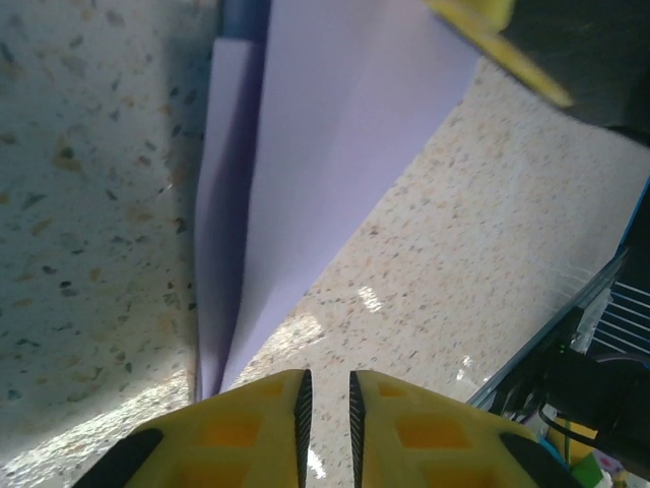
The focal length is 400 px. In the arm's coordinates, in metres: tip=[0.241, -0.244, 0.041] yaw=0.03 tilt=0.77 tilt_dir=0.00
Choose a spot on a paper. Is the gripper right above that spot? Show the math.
Paper: at (325, 153)
Spot straight below the gripper: (255, 326)
Gap right in the picture ≈ 0.027 m
Gap up in the picture ≈ 0.045 m
Picture right, in the arm's axes = (cos(yaw), sin(yaw)) = (cos(0.03), sin(0.03)) = (1.000, 0.030)
Picture up, in the arm's axes = (-sin(yaw), cos(yaw)) = (-0.030, 1.000)
Move = gap right × picture right + gap up × picture up = 0.027 × (1.000, 0.030) + 0.045 × (-0.030, 1.000) = (0.026, 0.046) m
Goal = tip + move = (0.241, -0.244) + (0.026, 0.046) = (0.267, -0.198) m
Length of the move = √(0.026² + 0.046²) = 0.053 m
Lined up (within 0.02 m)? 0.053 ≥ 0.02, so no
